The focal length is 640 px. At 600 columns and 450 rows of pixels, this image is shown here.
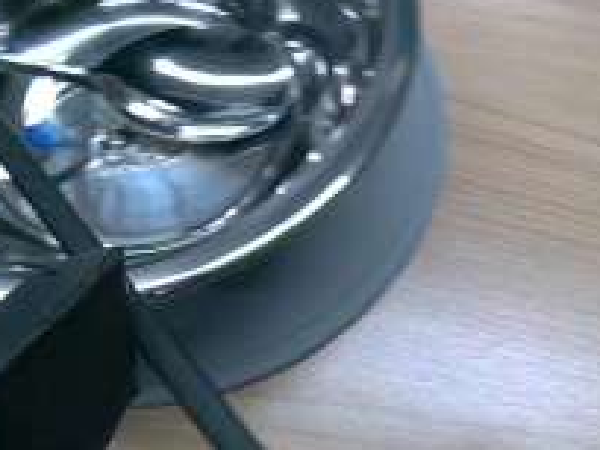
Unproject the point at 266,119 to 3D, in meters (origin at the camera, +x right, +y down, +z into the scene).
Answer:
(-0.008, -0.028, 0.170)

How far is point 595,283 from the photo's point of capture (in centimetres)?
16.1

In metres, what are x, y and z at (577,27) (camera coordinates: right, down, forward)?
(0.088, -0.062, 0.197)

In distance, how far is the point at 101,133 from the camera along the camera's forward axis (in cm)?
17.5

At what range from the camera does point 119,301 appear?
0.087 meters

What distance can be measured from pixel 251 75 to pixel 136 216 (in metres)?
0.047

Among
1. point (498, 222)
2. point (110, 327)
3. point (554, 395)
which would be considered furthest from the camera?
point (498, 222)

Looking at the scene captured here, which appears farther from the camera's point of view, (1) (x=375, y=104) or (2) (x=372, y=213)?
(2) (x=372, y=213)

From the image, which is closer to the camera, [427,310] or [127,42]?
[427,310]

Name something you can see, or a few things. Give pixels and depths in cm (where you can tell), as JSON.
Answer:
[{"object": "thin black rod", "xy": [19, 166]}, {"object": "spoon", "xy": [169, 72], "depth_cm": 16.9}]

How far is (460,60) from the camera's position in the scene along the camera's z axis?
7.58 inches

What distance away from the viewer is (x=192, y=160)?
0.172m

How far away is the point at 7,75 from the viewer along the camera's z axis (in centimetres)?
17.3

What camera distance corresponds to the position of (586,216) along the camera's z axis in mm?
169

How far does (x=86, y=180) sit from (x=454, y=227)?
97mm

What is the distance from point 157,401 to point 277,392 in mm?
28

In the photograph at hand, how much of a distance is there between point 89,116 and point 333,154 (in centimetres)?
8.4

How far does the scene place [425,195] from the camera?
16.9 cm
